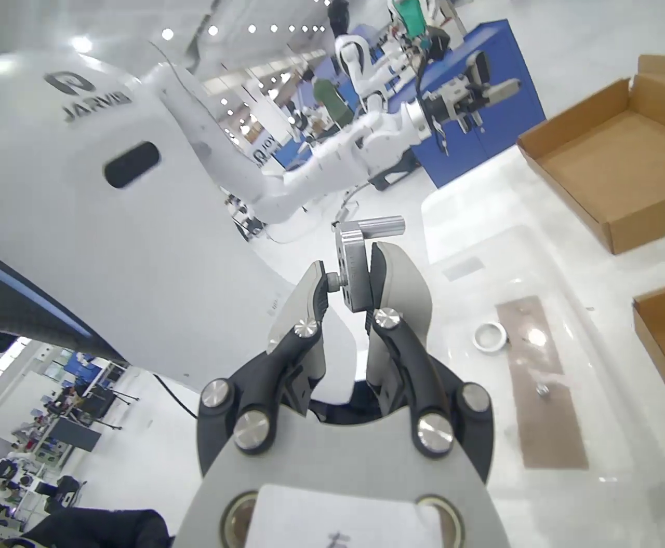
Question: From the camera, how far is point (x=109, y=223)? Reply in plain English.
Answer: The z-distance from the camera to point (x=109, y=223) is 7.7 inches.

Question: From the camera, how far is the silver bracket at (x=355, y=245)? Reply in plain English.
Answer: The z-distance from the camera to the silver bracket at (x=355, y=245) is 4.8 inches.

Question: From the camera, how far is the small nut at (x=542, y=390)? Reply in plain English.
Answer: The z-distance from the camera to the small nut at (x=542, y=390) is 11.4 inches.

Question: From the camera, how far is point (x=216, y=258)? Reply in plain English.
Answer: The z-distance from the camera to point (x=216, y=258) is 12.0 inches.

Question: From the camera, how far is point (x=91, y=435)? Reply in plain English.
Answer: The z-distance from the camera to point (x=91, y=435) is 126.4 inches.

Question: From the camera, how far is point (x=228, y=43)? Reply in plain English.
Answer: The z-distance from the camera to point (x=228, y=43) is 186.1 inches.

